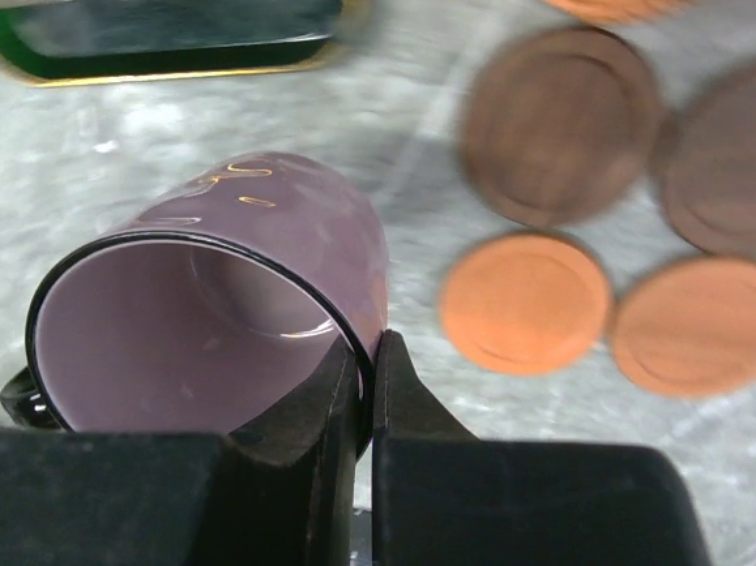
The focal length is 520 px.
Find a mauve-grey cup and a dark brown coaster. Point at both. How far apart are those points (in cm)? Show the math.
Mauve-grey cup: at (195, 312), depth ~ 18.5 cm
Dark brown coaster: at (560, 123), depth ~ 22.5 cm
Offset in the image plane ~ 16.6 cm
Depth offset = 22.5 - 18.5 = 4.0 cm
Straight-line distance = sqrt(offset in the image plane**2 + depth offset**2) = sqrt(16.6**2 + 4.0**2) = 17.1 cm
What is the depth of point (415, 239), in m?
0.27
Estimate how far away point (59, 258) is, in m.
0.32
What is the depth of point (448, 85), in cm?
23.0
